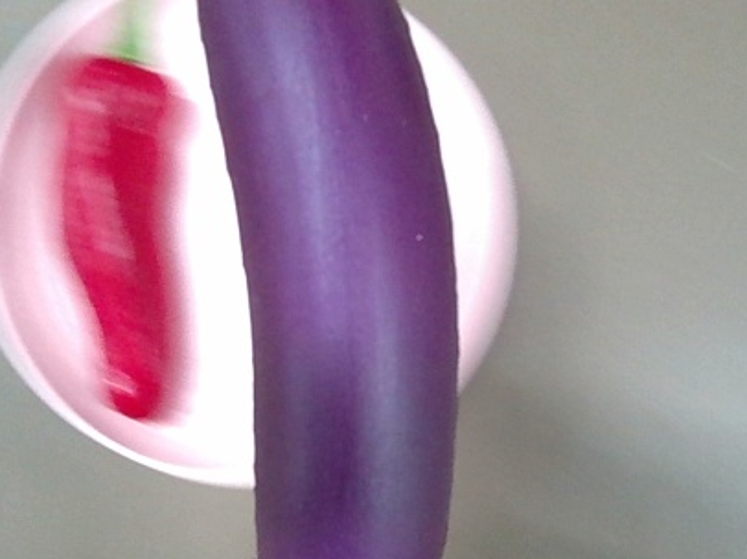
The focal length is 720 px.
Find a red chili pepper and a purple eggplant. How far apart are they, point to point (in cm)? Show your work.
Red chili pepper: at (122, 109), depth ≈ 25.4 cm
Purple eggplant: at (332, 142), depth ≈ 10.3 cm
Offset in the image plane ≈ 10.6 cm
Depth offset = 25.4 − 10.3 = 15.1 cm
Total distance = √(offset in the image plane² + depth offset²) = √(10.6² + 15.1²) = 18.4 cm
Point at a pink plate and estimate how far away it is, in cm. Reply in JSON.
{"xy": [24, 280], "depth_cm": 27.3}
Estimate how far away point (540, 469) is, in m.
0.304
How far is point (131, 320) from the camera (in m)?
0.261
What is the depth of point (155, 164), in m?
0.266
